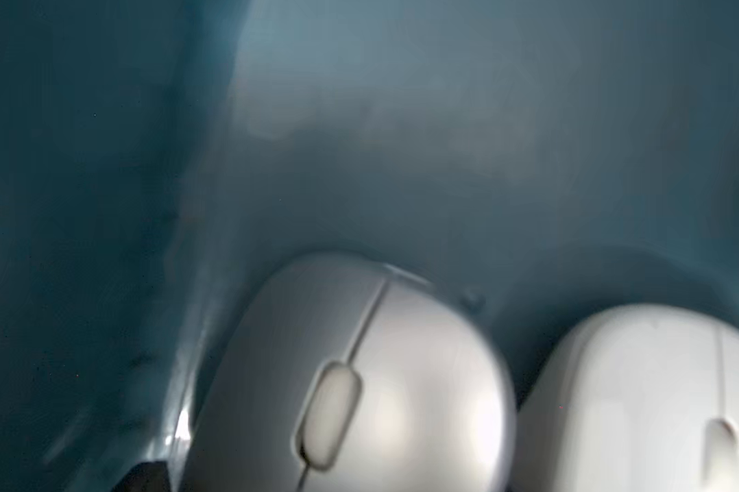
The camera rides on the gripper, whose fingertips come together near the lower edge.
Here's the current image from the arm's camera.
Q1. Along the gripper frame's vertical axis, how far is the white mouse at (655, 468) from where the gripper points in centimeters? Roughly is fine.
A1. 1 cm up

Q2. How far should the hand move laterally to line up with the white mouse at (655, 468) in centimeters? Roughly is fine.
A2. 6 cm right

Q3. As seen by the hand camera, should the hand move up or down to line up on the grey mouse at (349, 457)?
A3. up

